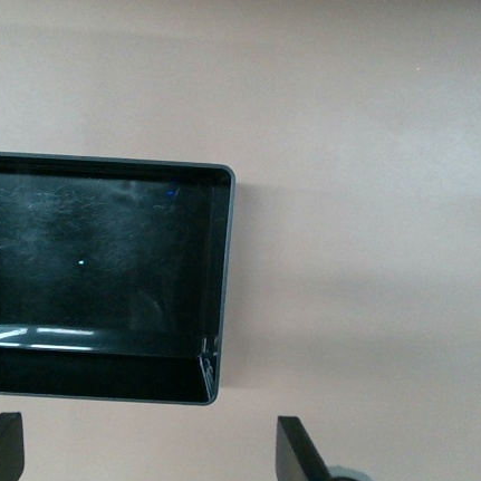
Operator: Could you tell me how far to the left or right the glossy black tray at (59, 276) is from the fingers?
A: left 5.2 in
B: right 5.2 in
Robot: A
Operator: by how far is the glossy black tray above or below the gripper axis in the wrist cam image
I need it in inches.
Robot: Up 0.4 in.
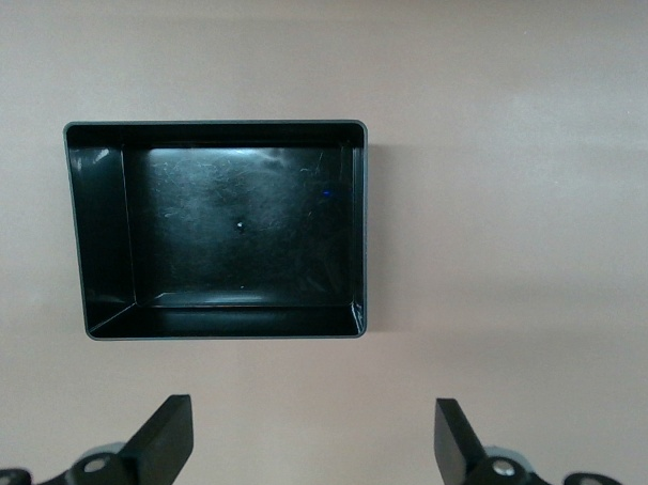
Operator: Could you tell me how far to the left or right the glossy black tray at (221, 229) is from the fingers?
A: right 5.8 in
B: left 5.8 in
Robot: B
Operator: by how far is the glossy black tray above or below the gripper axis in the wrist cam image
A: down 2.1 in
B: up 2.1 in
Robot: B
